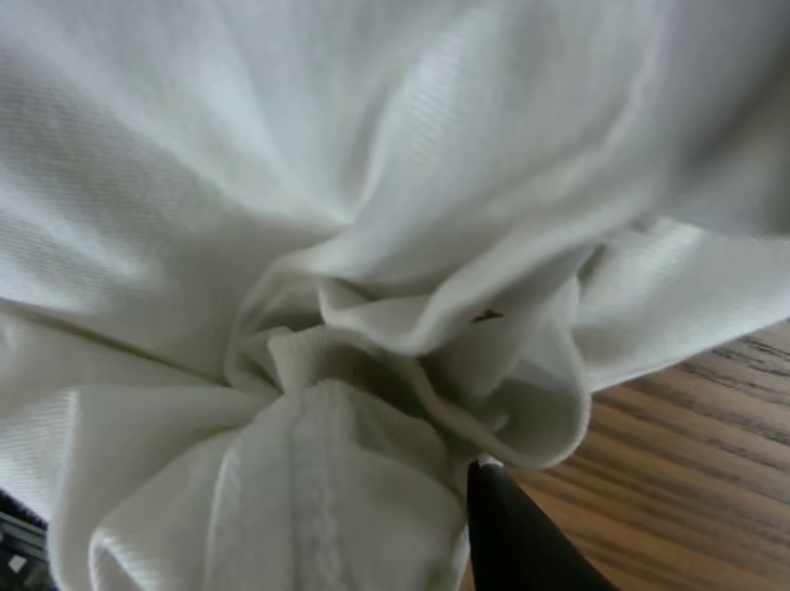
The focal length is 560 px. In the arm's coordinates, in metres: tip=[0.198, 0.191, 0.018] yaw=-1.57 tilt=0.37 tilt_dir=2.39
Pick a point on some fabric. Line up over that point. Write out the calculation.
Fabric: at (292, 217)
Spot straight below the gripper: (425, 411)
Error right in the picture ≈ -0.029 m
Error up in the picture ≈ 0.031 m
Picture right, in the arm's axes = (cos(yaw), sin(yaw)) = (cos(-1.57), sin(-1.57)) = (0.001, -1.000)
Picture up, in the arm's axes = (-sin(yaw), cos(yaw)) = (1.000, 0.001)
Move = error right × picture right + error up × picture up = -0.029 × (0.001, -1.000) + 0.031 × (1.000, 0.001) = (0.031, 0.029) m
Goal = tip + move = (0.198, 0.191) + (0.031, 0.029) = (0.229, 0.220) m
Distance to move = √(0.031² + 0.029²) = 0.042 m
Lined up already (within 0.02 m)? 0.042 ≥ 0.02, so no
